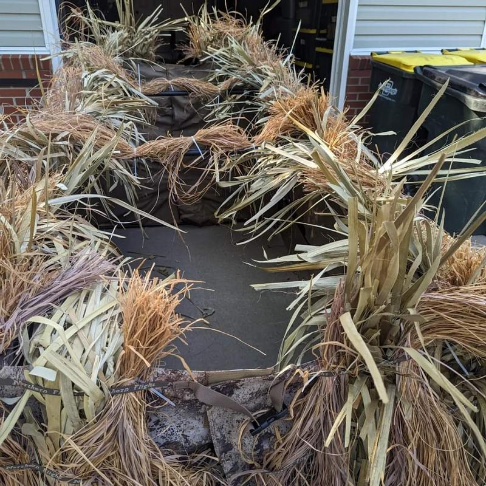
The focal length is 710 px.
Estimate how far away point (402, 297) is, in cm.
195.1
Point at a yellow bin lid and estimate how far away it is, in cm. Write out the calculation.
Pixel: (416, 59)
Opposite edges: (371, 56), (472, 63)
Size in the image = √((472 - 371)² + (63 - 56)²) = 101 px
Actual size ≈ 55.1 cm
Depth = focal length × actual size / size in the image = 710 × 55.1 / 101 = 387.3 cm
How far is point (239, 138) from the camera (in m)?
2.82
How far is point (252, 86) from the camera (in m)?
3.45
